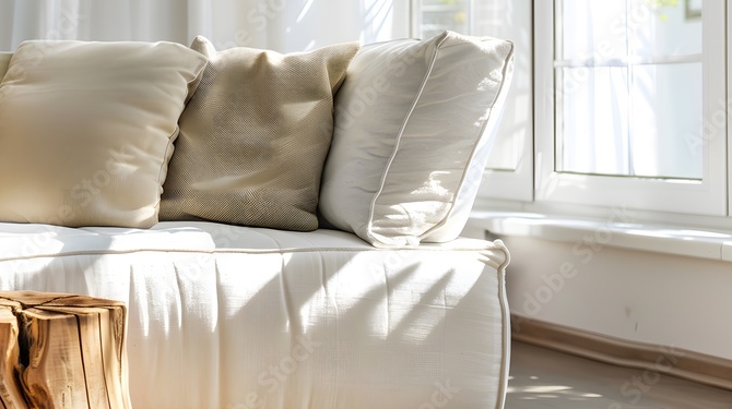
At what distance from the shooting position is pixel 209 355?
2.02 metres

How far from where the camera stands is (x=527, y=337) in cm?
346

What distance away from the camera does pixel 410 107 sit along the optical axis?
2.25 meters

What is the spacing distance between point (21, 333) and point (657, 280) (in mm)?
1871

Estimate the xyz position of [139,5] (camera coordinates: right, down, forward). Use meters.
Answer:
(-0.78, -0.69, 3.64)

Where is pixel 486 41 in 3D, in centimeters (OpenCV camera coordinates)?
(26, -35, 228)

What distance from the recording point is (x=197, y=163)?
8.15 feet

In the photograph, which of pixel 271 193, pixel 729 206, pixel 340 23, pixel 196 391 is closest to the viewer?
pixel 196 391

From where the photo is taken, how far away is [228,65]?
8.54ft

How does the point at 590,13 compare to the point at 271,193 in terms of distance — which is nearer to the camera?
the point at 271,193

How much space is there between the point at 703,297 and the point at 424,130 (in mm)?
1011

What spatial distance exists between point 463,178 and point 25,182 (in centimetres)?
98

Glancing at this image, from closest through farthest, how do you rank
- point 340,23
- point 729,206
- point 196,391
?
point 196,391 → point 729,206 → point 340,23

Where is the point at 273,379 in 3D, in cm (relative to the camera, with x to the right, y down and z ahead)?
(-18, 34, 206)

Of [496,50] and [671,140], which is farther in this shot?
[671,140]

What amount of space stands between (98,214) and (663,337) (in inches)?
60.9

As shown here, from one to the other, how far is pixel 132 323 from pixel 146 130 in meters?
0.60

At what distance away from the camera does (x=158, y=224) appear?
2379mm

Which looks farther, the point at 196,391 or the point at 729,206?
the point at 729,206

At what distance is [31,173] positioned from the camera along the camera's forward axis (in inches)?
93.3

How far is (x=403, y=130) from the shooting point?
2242mm

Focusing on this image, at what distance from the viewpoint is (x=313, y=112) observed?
8.12ft

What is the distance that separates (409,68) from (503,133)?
1.40m
